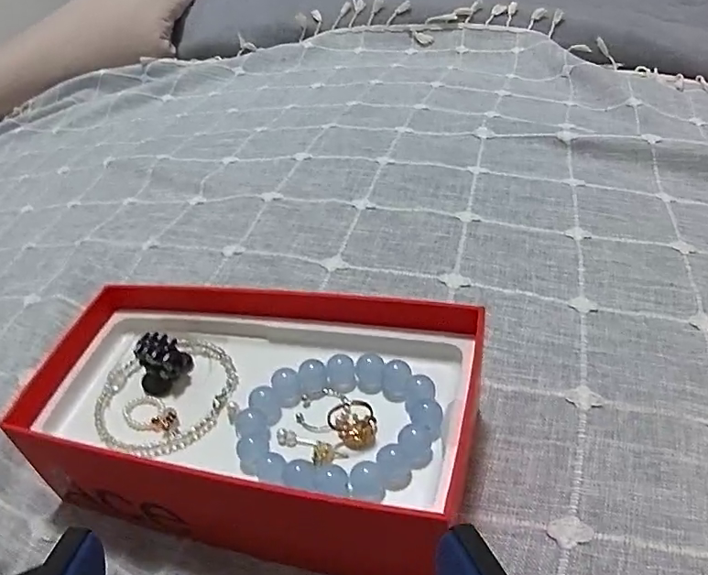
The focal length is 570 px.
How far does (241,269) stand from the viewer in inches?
13.54

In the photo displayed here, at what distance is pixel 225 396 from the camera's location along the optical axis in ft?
0.71

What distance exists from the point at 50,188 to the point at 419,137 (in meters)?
0.37

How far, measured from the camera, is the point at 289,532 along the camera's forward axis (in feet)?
0.56

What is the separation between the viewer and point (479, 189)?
39.1cm

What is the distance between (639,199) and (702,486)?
0.23m

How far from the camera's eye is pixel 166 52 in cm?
83.7

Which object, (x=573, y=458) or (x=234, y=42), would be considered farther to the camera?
(x=234, y=42)

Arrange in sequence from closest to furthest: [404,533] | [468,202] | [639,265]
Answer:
[404,533], [639,265], [468,202]

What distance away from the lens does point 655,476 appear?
200 millimetres

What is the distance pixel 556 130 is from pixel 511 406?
30.8 centimetres

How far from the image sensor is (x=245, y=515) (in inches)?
6.77

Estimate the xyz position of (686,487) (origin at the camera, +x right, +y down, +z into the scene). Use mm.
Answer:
(140, 73, 193)

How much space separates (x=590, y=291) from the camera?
0.30 m

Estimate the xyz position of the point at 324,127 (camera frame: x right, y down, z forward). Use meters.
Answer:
(-0.024, -0.150, 0.516)

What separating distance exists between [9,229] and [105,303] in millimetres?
307

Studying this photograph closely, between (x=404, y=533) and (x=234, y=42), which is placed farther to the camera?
(x=234, y=42)

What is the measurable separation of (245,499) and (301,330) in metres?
0.08

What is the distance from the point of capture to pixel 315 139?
496 mm

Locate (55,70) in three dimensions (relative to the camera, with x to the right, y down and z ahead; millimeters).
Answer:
(-482, -391, 816)

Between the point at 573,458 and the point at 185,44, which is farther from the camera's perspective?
the point at 185,44

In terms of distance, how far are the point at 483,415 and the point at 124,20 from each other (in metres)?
0.90

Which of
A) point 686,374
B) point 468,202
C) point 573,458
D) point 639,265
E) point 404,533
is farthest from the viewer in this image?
point 468,202
